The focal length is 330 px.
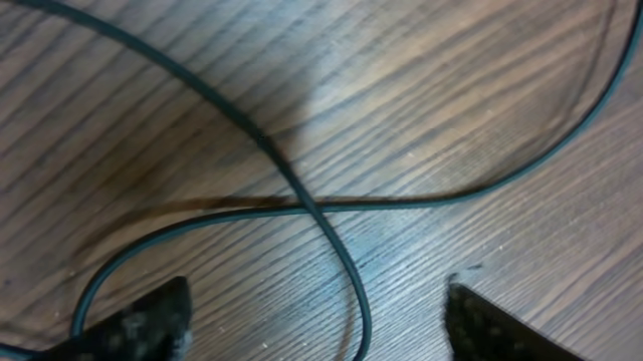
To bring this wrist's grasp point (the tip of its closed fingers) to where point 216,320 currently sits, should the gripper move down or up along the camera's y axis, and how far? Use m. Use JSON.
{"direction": "down", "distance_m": 0.029}

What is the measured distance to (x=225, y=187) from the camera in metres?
0.130

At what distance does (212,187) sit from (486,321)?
0.102 metres

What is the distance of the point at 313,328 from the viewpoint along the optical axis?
15.9cm

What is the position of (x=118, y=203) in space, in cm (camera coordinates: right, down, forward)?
(-7.8, 0.8, 12.3)

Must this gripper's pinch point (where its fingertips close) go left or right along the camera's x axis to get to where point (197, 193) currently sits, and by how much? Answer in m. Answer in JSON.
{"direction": "left", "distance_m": 0.048}

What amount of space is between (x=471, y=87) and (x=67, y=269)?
0.593ft

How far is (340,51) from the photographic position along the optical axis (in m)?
0.124

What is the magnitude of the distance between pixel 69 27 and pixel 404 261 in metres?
0.160

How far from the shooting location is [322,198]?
14.0 cm

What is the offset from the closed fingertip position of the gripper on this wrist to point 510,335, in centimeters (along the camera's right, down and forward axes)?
(3.8, -0.3, -3.1)

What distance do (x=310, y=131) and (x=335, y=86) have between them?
0.020 meters

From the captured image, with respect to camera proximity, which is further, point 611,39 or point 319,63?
point 611,39

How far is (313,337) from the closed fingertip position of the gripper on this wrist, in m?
0.079

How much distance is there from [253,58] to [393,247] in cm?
10.3

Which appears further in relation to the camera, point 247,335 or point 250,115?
point 247,335

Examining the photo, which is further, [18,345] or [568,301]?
[568,301]

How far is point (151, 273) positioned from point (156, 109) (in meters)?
0.067

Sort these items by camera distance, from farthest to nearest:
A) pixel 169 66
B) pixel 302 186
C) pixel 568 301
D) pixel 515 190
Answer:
pixel 568 301 > pixel 515 190 > pixel 302 186 > pixel 169 66

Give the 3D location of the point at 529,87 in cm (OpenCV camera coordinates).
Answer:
(9.3, -4.2, 14.6)

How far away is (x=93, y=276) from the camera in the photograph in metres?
0.129

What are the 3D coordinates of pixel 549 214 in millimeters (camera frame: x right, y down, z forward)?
(119, 17, 170)

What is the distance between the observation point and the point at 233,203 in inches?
5.22

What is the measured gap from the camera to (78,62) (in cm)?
10.8

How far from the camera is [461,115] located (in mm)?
143

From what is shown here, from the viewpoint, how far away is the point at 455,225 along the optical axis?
0.159 m

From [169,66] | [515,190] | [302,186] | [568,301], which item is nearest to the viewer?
[169,66]
